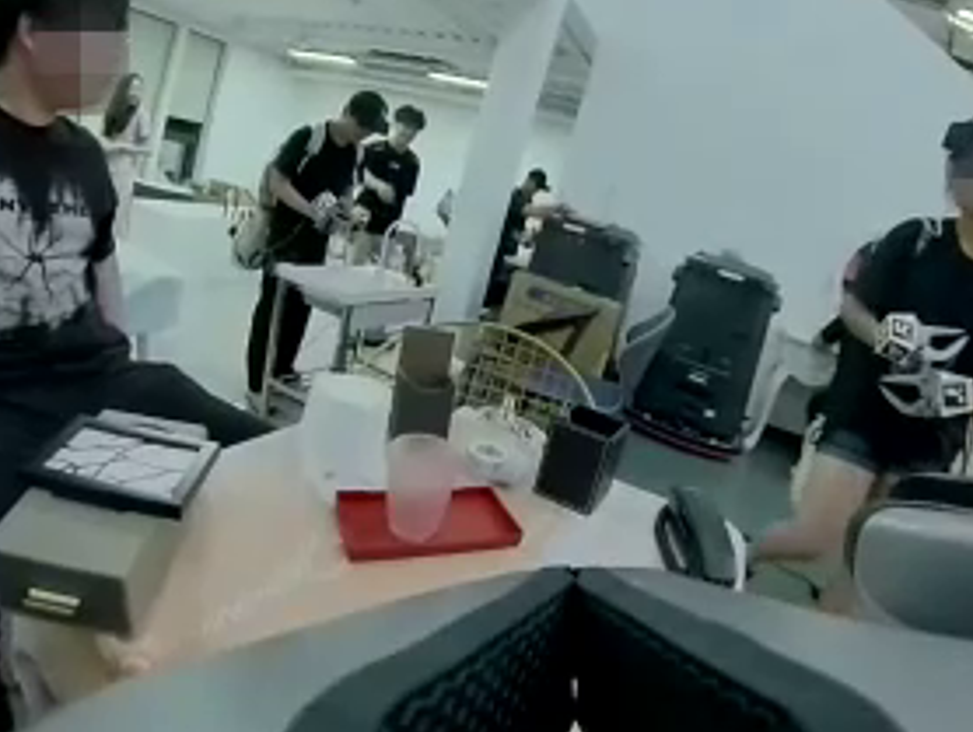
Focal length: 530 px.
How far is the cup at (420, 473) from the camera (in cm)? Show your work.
Actual size ≈ 11.2 cm
Edge pixels: (420, 436), (420, 541)
Apparent size = 541 − 436 = 105 px
Depth = focal length × actual size ÷ apparent size = 530 × 11.2 ÷ 105 = 56.5 cm
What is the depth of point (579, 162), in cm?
348.3
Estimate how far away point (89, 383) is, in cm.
66.9
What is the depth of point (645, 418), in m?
2.84
